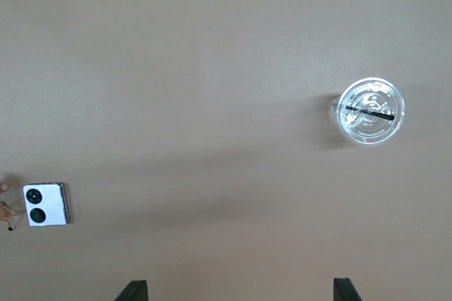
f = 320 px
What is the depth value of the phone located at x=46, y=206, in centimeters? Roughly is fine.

62 centimeters

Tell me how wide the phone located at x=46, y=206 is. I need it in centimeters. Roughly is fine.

8 centimeters

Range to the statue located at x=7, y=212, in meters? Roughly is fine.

0.62 meters

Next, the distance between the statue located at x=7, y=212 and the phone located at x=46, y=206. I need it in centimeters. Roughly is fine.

8 centimeters

